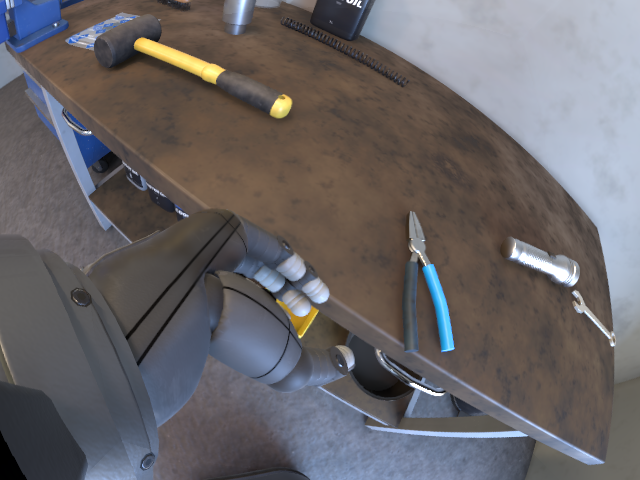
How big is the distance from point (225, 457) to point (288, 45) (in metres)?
1.173

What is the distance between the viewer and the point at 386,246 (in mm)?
288

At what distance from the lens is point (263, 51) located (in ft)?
1.380

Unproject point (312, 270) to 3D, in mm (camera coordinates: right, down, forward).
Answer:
(-4, 16, 159)

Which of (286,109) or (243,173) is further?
(286,109)

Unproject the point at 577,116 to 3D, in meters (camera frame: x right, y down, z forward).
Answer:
(0.589, -0.283, 0.453)

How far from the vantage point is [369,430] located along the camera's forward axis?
97.3cm

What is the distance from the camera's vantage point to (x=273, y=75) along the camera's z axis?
0.387 m

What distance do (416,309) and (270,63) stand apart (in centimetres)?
40.7

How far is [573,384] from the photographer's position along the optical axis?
278 millimetres

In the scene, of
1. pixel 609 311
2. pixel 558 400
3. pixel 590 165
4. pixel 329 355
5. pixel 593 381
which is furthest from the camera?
pixel 590 165

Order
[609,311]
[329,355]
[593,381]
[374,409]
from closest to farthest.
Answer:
[329,355] < [593,381] < [609,311] < [374,409]

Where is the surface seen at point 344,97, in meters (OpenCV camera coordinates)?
(0.037, -0.214, 0.408)

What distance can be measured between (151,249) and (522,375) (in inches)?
14.60

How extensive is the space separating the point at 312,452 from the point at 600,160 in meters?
1.262

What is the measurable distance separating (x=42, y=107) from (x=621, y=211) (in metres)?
2.148

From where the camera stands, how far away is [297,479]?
2.096ft

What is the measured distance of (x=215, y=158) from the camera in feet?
0.913

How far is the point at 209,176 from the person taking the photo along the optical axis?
10.46 inches

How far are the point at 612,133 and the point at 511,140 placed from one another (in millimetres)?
277

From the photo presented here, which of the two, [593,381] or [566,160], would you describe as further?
[566,160]

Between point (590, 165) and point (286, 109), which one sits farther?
point (590, 165)

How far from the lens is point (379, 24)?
0.567 metres
